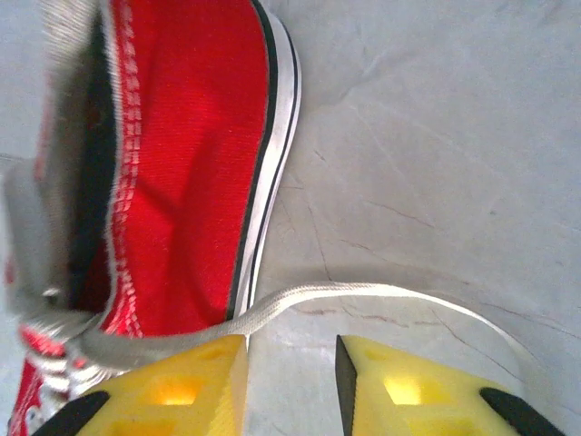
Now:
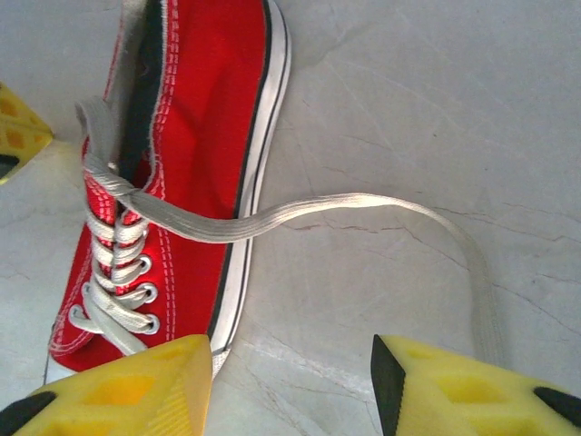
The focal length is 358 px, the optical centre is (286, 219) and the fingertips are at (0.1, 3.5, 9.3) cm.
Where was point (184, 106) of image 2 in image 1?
[154, 188]
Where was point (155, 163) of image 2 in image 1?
[116, 276]
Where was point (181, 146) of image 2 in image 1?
[153, 237]
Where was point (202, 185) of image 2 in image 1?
[184, 289]
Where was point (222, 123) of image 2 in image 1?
[209, 206]
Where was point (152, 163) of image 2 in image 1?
[111, 277]
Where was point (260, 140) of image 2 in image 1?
[260, 213]
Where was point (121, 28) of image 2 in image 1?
[50, 86]
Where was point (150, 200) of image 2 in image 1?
[109, 341]
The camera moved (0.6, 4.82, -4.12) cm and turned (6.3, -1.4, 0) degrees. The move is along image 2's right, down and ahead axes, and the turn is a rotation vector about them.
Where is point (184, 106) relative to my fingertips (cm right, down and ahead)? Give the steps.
Match in image 1: (154, 188)
Lens distortion: small
Corrected for the turn = (154, 188) rotated by (-6.3, 1.4, 0) degrees = (164, 228)
Disparity in y = 228 - 106 = 122 px
Pixels from centre = 228 - 219 = 9 px
Depth = (focal length × move down - pixels from centre × move ahead) / disparity = (358 × 4.82 - 9 × (-4.12)) / 122 = (1725.56 - (-37.08)) / 122 = 1762.64 / 122 = 14.4 cm
Right of the camera = (x - centre x) × depth / focal length = (184 - 286) × 14.4 / 358 = -4.1 cm
Down from the camera = (y - centre y) × depth / focal length = (106 - 219) × 14.4 / 358 = -4.5 cm
From the fingertips = (right, down, depth) - fingertips = (-4.1, -4.5, 14.4) - (0.1, 3.5, 9.3) = (-4.2, -8.0, 5.1) cm
Would closing now pinch that exact spot? no
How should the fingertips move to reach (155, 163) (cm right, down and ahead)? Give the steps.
Match in image 1: (116, 276)
Lens distortion: small
Corrected for the turn = (116, 276) rotated by (-6.3, 1.4, 0) degrees = (123, 316)
Disparity in y = 316 - 163 = 153 px
Pixels from centre = 316 - 219 = 97 px
Depth = (focal length × move down - pixels from centre × move ahead) / disparity = (358 × 4.82 - 97 × (-4.12)) / 153 = (1725.56 - (-399.64)) / 153 = 2125.2 / 153 = 13.9 cm
Right of the camera = (x - centre x) × depth / focal length = (155 - 286) × 13.9 / 358 = -5.1 cm
Down from the camera = (y - centre y) × depth / focal length = (163 - 219) × 13.9 / 358 = -2.2 cm
From the fingertips = (right, down, depth) - fingertips = (-5.1, -2.2, 13.9) - (0.1, 3.5, 9.3) = (-5.2, -5.7, 4.6) cm
Would closing now pinch that exact spot? no
